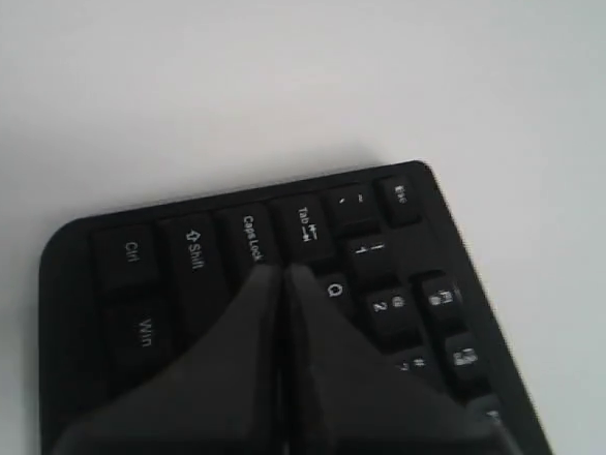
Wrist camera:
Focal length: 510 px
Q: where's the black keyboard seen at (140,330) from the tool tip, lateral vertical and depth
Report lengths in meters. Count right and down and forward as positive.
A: (-0.039, 0.015, 0.022)
